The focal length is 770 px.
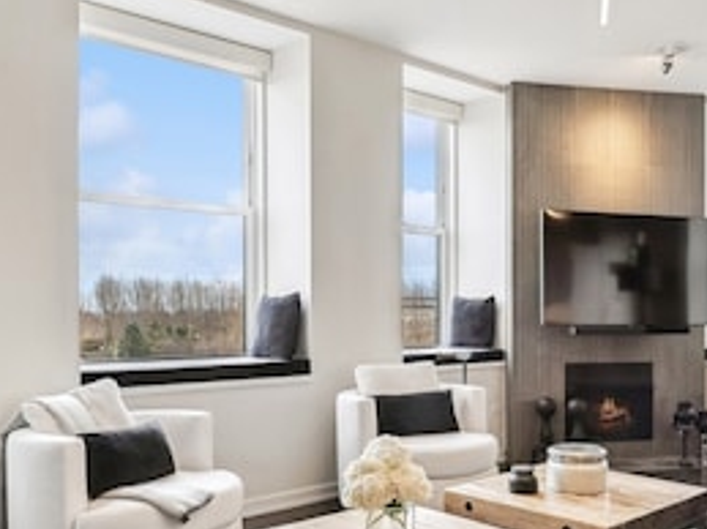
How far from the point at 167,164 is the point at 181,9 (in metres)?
0.87

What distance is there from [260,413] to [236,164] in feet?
5.29

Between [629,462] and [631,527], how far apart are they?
335 cm

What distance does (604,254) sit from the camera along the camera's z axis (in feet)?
18.4

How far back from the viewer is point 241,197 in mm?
5080

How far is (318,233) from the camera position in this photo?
15.8ft

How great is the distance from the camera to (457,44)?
514cm

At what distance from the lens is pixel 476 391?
15.2ft

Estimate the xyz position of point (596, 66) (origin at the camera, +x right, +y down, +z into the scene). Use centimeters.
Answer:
(175, -139, 549)

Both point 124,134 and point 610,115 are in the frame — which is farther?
point 610,115

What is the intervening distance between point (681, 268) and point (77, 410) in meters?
4.37

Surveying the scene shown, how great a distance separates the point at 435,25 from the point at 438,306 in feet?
7.27

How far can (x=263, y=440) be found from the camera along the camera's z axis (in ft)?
14.8

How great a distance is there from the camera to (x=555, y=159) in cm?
580

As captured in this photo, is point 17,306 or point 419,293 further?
point 419,293

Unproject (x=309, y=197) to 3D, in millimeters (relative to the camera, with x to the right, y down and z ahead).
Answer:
(-246, -390, 4807)

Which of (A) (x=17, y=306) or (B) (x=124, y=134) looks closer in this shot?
(A) (x=17, y=306)

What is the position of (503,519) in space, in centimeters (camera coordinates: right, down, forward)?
(57, 96, 276)

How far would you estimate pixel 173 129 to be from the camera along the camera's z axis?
481cm

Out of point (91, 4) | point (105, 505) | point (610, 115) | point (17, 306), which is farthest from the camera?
point (610, 115)

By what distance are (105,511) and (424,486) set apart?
52.0 inches

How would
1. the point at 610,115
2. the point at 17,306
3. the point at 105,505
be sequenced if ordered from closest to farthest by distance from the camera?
the point at 105,505 → the point at 17,306 → the point at 610,115

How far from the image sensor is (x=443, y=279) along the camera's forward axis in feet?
20.1
